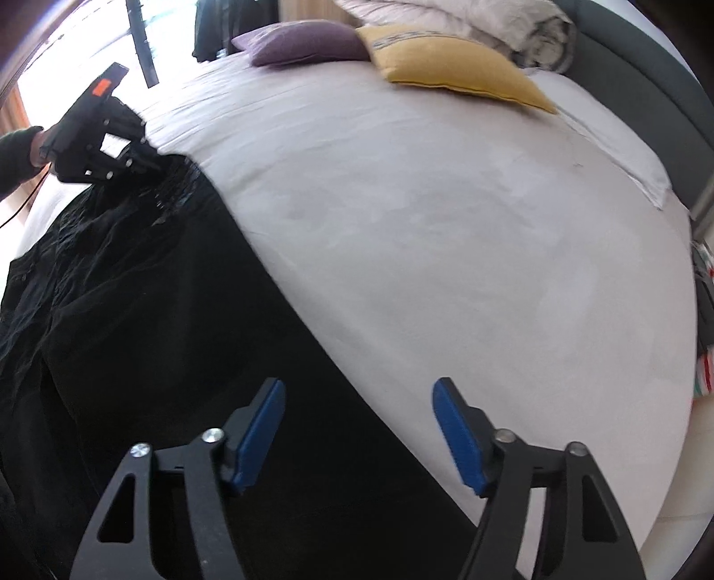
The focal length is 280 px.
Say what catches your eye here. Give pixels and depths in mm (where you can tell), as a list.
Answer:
- bunched pale duvet (491, 22)
- pants (156, 335): 142 mm
- grey headboard (646, 80)
- purple pillow (303, 45)
- bed sheet (446, 222): 212 mm
- yellow pillow (446, 62)

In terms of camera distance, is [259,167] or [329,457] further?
[259,167]

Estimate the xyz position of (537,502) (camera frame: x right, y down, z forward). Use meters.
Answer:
(0.120, 0.128, 0.116)

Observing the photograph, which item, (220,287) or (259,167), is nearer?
(220,287)

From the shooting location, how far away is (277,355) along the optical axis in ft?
0.483

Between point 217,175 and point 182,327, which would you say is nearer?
point 182,327

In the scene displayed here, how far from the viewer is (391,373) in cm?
15.7

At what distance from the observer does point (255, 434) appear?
74mm

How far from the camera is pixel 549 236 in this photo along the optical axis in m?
0.218

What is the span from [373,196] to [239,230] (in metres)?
0.113

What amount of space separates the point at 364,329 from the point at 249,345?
6.9 centimetres

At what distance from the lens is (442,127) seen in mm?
293

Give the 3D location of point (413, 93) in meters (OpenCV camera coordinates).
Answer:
(0.097, -0.358, 0.348)

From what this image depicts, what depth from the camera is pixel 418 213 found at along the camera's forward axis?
8.45 inches

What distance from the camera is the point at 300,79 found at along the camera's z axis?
378mm

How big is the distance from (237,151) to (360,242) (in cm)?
19.9

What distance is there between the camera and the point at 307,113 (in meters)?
0.297

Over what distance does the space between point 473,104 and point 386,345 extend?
1.530 feet
